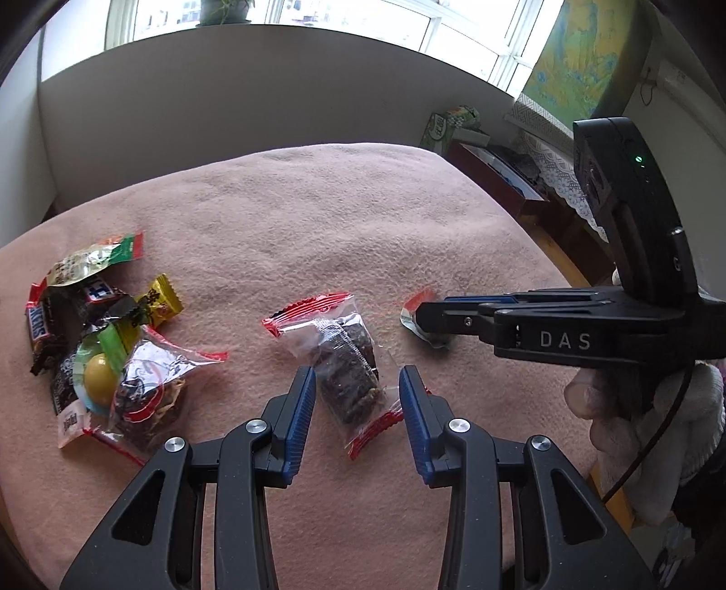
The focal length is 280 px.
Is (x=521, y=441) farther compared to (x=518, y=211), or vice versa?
(x=518, y=211)

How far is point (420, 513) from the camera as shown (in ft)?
0.363

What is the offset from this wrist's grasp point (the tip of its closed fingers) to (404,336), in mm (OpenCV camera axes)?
(30, -13, 43)

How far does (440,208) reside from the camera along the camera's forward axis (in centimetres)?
28.3

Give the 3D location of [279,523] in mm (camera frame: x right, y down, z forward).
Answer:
(-36, 103, 95)

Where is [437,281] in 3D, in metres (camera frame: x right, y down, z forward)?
(0.060, -0.016, 0.205)

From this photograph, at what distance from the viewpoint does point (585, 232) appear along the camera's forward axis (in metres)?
0.908

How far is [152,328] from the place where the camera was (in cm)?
13.1

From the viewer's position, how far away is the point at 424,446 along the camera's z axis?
0.072m

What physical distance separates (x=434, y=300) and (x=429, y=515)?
141 mm

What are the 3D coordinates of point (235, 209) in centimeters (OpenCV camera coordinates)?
(-10.0, -7.5, 20.4)

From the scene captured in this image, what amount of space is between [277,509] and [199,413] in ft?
0.202

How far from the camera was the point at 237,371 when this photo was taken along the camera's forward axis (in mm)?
136

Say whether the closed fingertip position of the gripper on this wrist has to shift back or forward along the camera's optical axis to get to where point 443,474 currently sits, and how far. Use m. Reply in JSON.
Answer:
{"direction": "back", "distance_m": 0.066}

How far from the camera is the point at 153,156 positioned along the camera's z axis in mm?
459

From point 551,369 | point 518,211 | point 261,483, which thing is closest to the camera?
point 261,483

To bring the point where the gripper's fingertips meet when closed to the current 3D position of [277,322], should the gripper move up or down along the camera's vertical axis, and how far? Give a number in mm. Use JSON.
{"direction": "up", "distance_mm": 25}

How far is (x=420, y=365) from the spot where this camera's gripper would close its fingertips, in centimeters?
5.1

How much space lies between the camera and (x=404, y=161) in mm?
333

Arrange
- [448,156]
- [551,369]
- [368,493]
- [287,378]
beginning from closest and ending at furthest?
[368,493] → [287,378] → [551,369] → [448,156]

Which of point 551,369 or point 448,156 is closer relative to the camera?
point 551,369

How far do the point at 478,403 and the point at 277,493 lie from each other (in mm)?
126

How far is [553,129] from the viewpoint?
93.1 cm

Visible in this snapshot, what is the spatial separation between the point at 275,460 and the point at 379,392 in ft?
0.188

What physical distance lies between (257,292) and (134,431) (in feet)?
0.364

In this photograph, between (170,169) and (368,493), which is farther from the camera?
(170,169)

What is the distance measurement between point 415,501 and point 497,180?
0.750 meters
